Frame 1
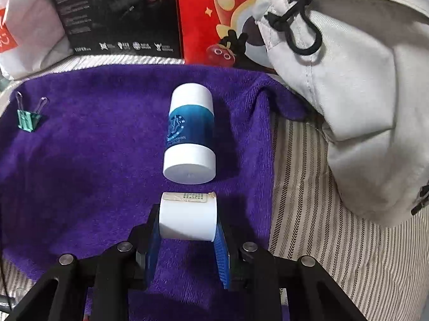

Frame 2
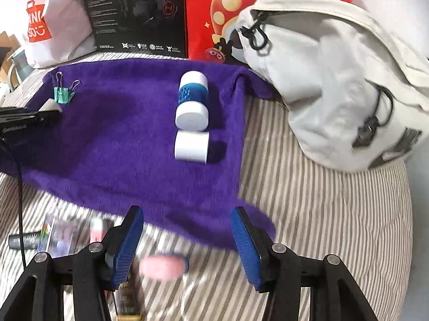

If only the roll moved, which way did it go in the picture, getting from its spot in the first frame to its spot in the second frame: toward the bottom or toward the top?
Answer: toward the top
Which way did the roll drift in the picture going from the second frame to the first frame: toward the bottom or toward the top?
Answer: toward the bottom
